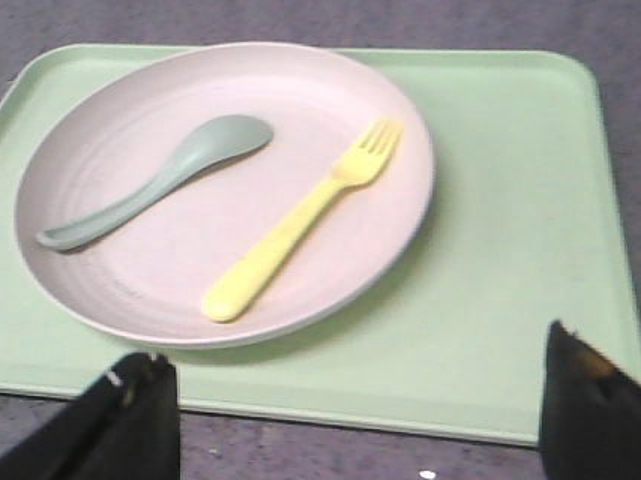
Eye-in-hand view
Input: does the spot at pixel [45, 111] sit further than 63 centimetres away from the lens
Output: no
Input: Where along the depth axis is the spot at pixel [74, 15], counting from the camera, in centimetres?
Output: Roughly 58.2 centimetres from the viewpoint.
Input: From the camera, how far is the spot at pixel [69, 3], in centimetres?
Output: Roughly 59.3 centimetres from the viewpoint.
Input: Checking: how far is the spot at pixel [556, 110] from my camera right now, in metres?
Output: 0.443 metres.
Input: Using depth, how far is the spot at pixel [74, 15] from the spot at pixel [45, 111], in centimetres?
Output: Looks like 12.4 centimetres.
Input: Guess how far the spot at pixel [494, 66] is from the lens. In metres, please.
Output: It's roughly 0.475 metres from the lens.
